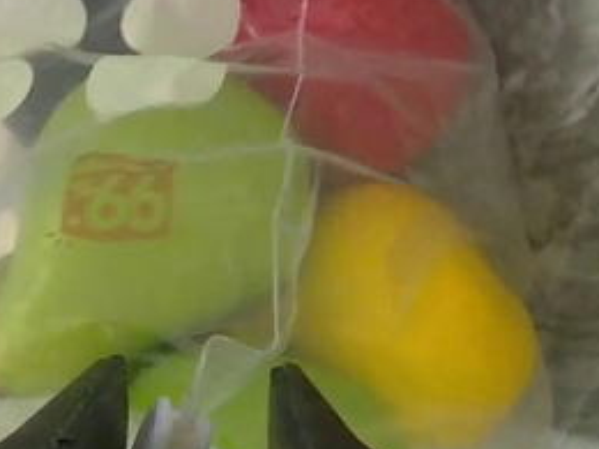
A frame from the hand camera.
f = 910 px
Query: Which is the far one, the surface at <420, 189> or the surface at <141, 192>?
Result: the surface at <420, 189>
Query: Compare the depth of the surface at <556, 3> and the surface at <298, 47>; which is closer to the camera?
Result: the surface at <298, 47>
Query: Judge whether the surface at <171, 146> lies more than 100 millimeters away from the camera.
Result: yes
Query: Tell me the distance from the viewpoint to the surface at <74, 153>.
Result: approx. 190 millimeters
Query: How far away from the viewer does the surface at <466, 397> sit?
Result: approx. 218 millimeters
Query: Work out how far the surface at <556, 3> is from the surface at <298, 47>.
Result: approx. 79 millimeters
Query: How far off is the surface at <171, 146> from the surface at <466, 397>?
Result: approx. 92 millimeters
